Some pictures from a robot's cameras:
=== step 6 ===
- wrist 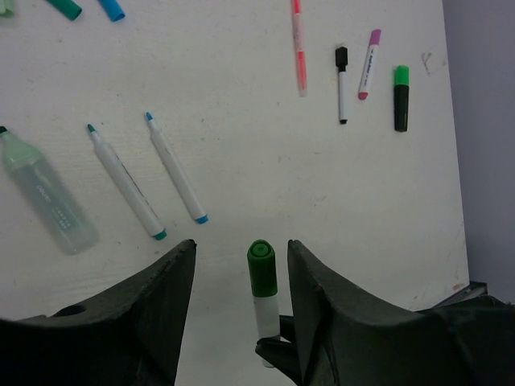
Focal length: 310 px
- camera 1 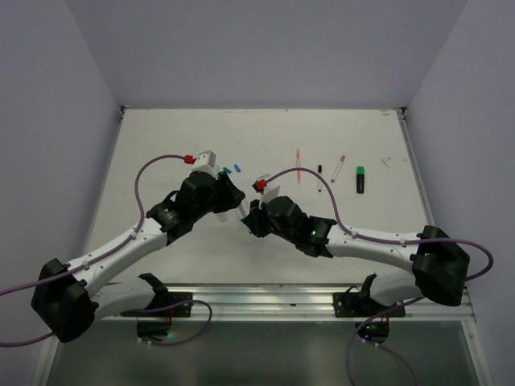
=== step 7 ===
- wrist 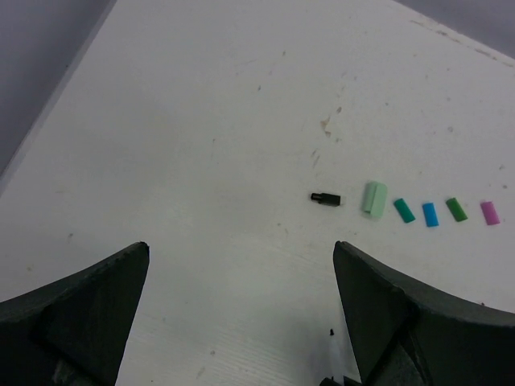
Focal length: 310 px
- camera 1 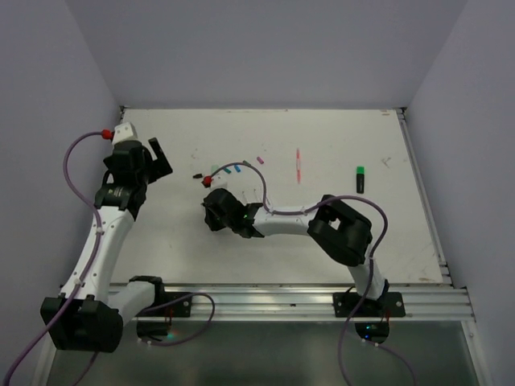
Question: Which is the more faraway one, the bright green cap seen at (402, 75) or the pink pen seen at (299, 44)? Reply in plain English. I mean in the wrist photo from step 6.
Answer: The bright green cap is more distant.

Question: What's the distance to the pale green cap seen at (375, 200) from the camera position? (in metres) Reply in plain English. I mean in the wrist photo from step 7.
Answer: 0.377 m.

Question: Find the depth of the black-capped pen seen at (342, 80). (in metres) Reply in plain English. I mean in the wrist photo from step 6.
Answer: Approximately 0.429 m.

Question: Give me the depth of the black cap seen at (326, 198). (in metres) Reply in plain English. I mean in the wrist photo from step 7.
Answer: Depth: 0.371 m.

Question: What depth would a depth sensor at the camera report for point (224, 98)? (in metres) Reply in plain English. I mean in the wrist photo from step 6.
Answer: It's 0.328 m away.

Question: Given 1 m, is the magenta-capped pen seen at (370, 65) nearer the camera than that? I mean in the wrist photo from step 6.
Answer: Yes.

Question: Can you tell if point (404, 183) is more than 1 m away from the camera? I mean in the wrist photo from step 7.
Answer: No.

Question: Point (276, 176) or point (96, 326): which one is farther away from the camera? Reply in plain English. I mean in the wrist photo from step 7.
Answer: Point (276, 176), by depth.

